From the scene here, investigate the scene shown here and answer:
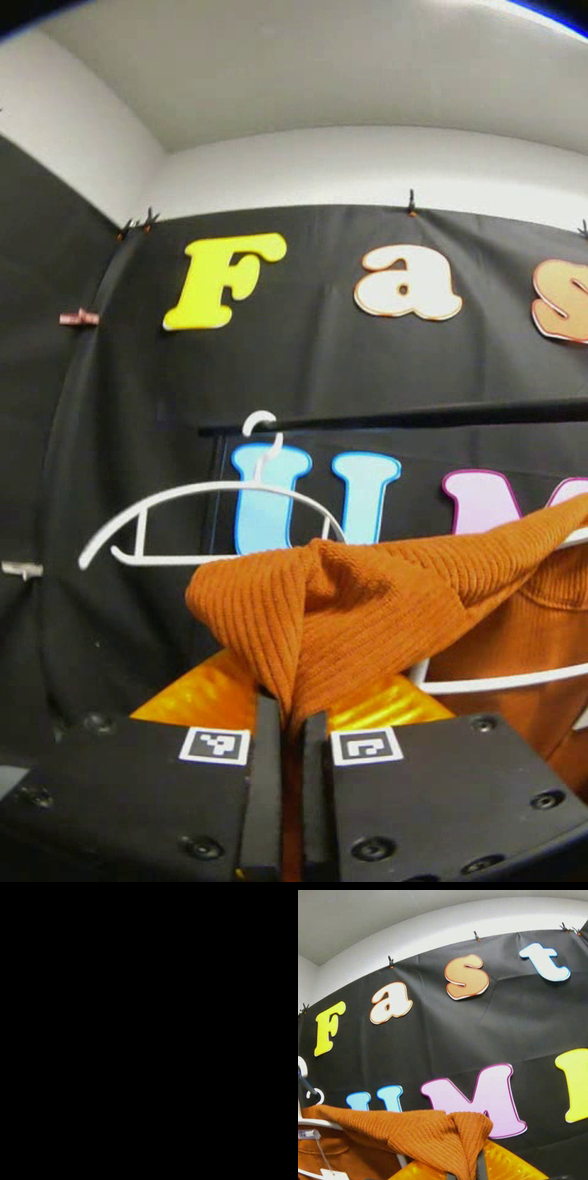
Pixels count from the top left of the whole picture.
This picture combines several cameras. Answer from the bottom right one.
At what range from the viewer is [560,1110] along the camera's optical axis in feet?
1.56

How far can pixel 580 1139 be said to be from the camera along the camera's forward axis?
409 millimetres

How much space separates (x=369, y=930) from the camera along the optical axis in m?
1.73

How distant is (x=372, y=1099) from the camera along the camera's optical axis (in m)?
0.70

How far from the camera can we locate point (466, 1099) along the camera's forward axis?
0.59m

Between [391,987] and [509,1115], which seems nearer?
[509,1115]

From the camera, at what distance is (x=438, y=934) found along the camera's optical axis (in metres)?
1.42

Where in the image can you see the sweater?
(416, 1135)

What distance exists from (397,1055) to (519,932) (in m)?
1.00

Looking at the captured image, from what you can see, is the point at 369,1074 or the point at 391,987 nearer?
the point at 369,1074

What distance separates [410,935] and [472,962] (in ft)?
3.62

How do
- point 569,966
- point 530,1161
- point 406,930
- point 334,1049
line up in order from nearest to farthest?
1. point 530,1161
2. point 569,966
3. point 334,1049
4. point 406,930

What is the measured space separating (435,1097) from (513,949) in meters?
0.86

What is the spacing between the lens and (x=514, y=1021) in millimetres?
651

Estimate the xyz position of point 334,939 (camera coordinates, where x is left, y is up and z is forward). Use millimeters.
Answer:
(1338, 1350, 1642)

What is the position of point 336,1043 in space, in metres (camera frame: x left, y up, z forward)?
(0.564, -0.033, 0.851)

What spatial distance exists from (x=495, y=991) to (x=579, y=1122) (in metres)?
0.67

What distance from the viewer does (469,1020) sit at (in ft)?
2.30
